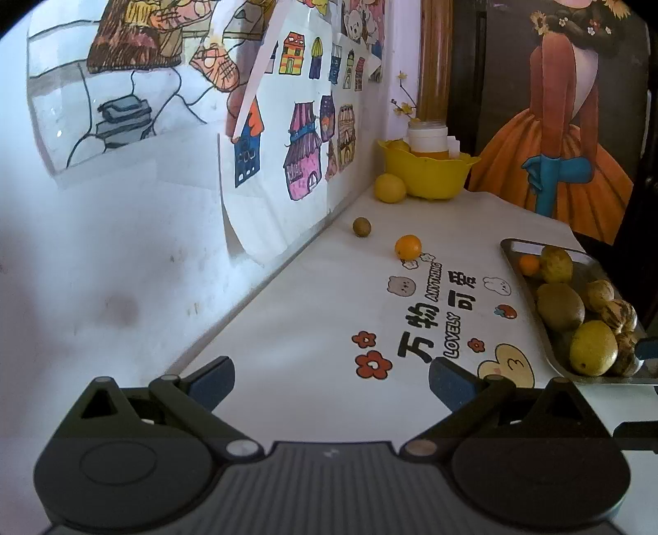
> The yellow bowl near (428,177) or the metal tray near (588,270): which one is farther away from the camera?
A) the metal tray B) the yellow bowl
B
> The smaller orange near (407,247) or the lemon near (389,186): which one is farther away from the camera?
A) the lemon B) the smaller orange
A
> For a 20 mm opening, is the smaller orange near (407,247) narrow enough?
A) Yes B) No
B
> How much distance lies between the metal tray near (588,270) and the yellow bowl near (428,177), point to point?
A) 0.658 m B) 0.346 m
B
